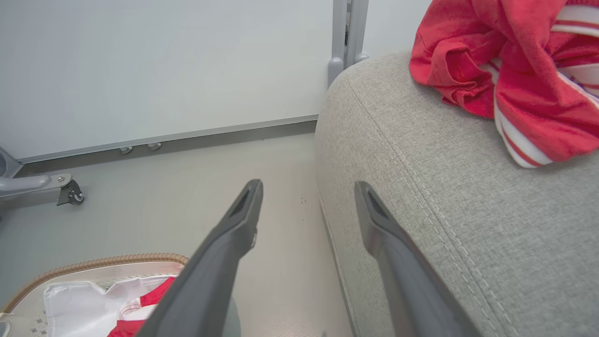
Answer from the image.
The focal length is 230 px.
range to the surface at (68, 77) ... 519 mm
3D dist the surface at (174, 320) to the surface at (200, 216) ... 563 mm
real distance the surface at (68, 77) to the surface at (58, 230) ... 384 mm
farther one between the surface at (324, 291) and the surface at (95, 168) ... the surface at (95, 168)
